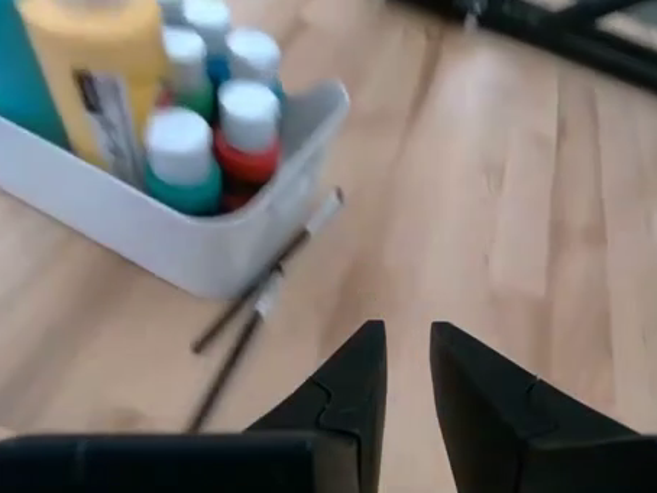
Check whether the end effector's approach axis comes within 5 cm of the white box at pixel x=207, y=253.
A: No
B: Yes
A
How far off is the white box at pixel x=207, y=253 from whoever took this picture?
A: 22.5 cm
B: 10.5 cm
A
